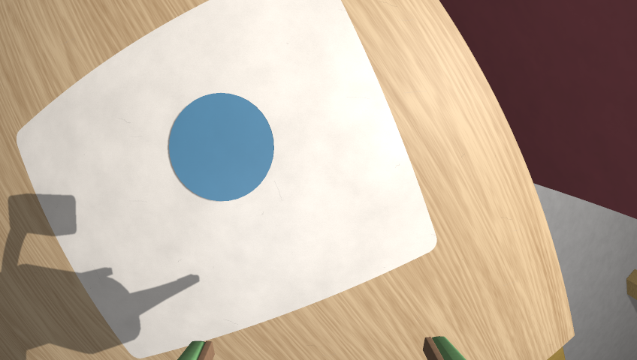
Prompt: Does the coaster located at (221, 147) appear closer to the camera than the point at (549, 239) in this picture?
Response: yes

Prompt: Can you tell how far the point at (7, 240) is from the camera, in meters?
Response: ~0.27 meters

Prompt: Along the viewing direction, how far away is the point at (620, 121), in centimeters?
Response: ~37 centimeters

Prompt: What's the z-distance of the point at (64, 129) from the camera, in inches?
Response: ~10 inches

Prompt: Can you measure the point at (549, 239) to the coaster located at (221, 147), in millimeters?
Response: ~363 millimeters

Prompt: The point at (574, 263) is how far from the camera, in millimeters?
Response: ~1178 millimeters

